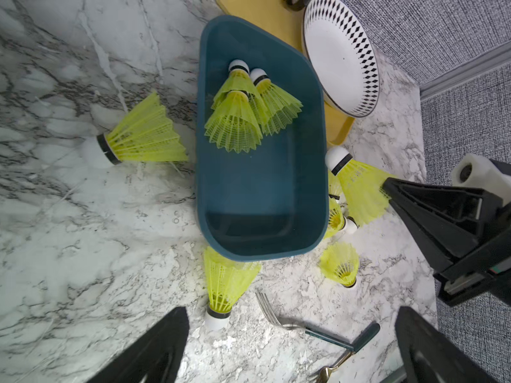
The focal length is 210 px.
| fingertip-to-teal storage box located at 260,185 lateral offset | 3.6 centimeters left |
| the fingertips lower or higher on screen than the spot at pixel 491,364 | higher |
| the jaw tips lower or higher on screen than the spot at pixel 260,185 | lower |
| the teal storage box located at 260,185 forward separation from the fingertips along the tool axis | 20.6 centimeters |
